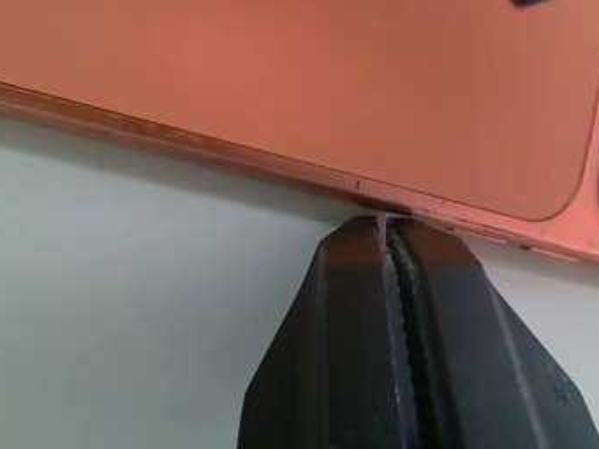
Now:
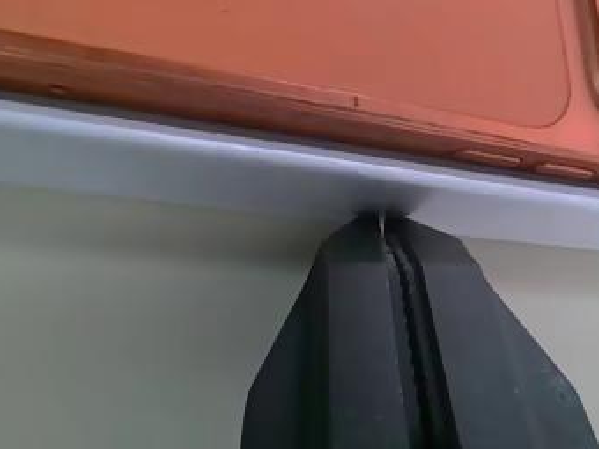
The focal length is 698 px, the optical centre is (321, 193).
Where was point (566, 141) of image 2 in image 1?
moved
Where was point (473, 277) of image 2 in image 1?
on the gripper
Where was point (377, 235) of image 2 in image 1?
on the gripper
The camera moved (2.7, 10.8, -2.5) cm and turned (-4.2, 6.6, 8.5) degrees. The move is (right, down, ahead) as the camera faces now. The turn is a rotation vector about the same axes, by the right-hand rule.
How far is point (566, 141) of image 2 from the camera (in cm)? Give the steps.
Match in image 1: it moved, so can't triangulate
Depth by eye ≈ 10.2 cm
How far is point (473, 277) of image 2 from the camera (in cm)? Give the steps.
Match in image 1: it moves with the camera, so can't triangulate
Depth by eye ≈ 7.4 cm
